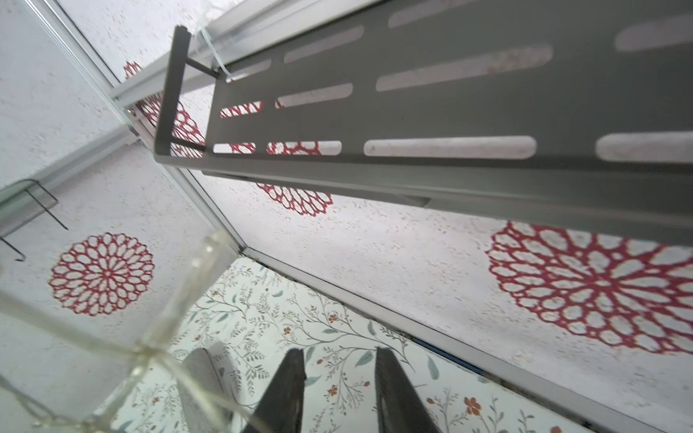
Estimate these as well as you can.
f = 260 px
Which has more distance from the camera: pixel 516,38 or pixel 196,186?
A) pixel 196,186
B) pixel 516,38
-> A) pixel 196,186
Depth of pixel 169,30 from the viewer?
A) 8 in
B) 12 in
-> B) 12 in
Compute the depth of pixel 66,189 in camera coordinates.
A) 13 in
B) 8 in
C) 5 in
D) 19 in
-> D) 19 in
camera to pixel 405,237 distance pls
A) 13 in
B) 26 in
-> A) 13 in
Looking at this photo, what's the depth of pixel 369,272?
A) 18 in
B) 35 in
C) 71 in
-> A) 18 in
Say whether pixel 418,24 is located less than 8 in from the camera that shot this.
A) No
B) Yes
-> B) Yes
I want to know how far pixel 516,38 is from pixel 418,24.
A) 5 in
B) 1 in
C) 2 in
D) 3 in
-> C) 2 in
